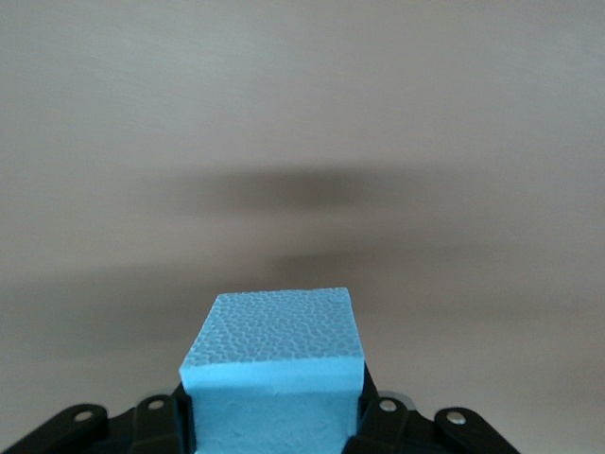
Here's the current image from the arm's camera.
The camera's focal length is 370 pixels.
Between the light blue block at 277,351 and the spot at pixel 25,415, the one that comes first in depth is the light blue block at 277,351.
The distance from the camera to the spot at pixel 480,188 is 0.290 metres.
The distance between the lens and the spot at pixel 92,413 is 0.107 metres.
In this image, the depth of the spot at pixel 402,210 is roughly 0.287 metres.
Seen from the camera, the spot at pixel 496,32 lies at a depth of 0.253 metres.
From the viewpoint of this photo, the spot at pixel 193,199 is 0.262 metres away.
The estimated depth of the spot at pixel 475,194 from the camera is 0.291 metres.
